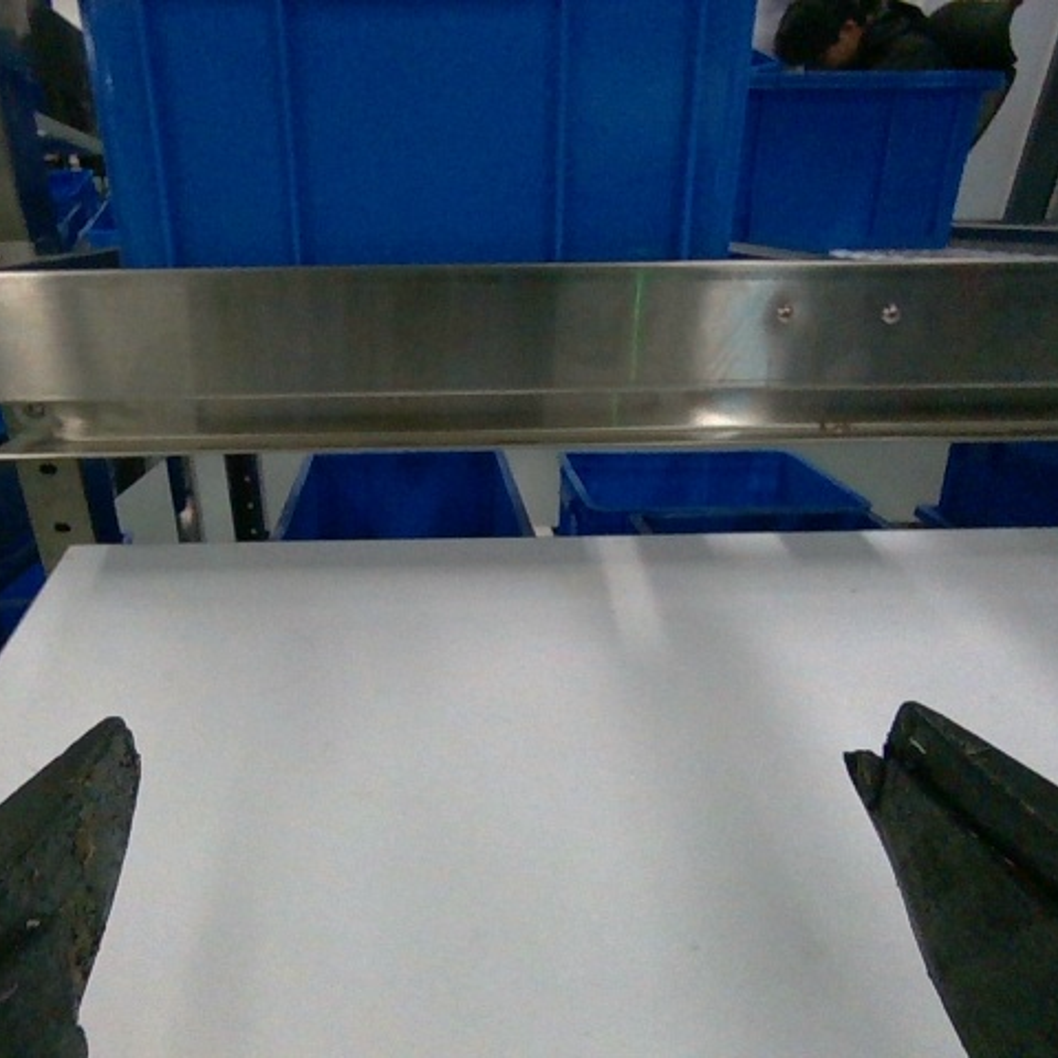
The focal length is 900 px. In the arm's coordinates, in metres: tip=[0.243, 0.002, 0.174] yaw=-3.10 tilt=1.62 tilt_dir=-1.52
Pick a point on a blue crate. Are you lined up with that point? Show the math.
Blue crate: pixel (278, 131)
Spot straight below the gripper: below the picture
Error right in the picture ≈ -0.086 m
Error up in the picture ≈ 0.408 m
Picture right, in the arm's axes = (cos(yaw), sin(yaw)) = (cos(-3.10), sin(-3.10)) = (-0.999, -0.042)
Picture up, in the arm's axes = (-sin(yaw), cos(yaw)) = (0.042, -0.999)
Move = error right × picture right + error up × picture up = -0.086 × (-0.999, -0.042) + 0.408 × (0.042, -0.999) = (0.103, -0.404) m
Target = tip + move = (0.243, 0.002) + (0.103, -0.404) = (0.346, -0.402) m
Length of the move = √(0.103² + (-0.404)²) = 0.417 m
Lined up (within 0.02 m)? 0.417 ≥ 0.02, so no
